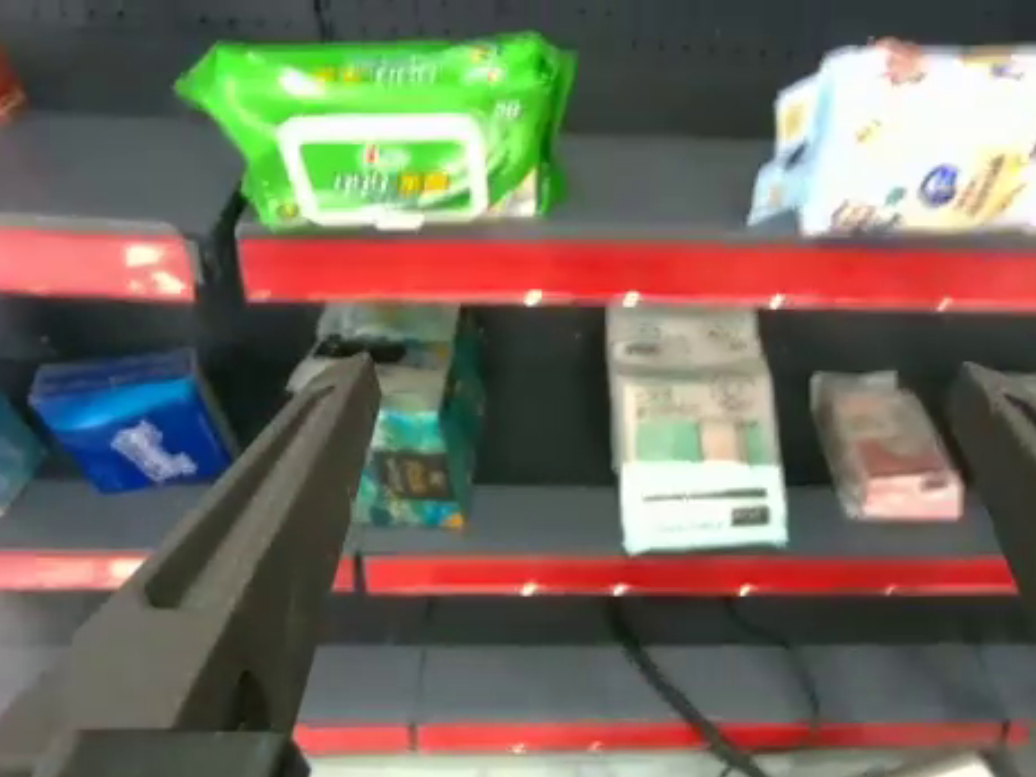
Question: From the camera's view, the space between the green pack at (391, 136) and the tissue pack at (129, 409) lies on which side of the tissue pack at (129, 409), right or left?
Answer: right

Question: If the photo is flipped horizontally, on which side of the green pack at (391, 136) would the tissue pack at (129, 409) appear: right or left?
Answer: right

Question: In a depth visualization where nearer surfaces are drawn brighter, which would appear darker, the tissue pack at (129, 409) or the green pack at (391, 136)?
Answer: the tissue pack

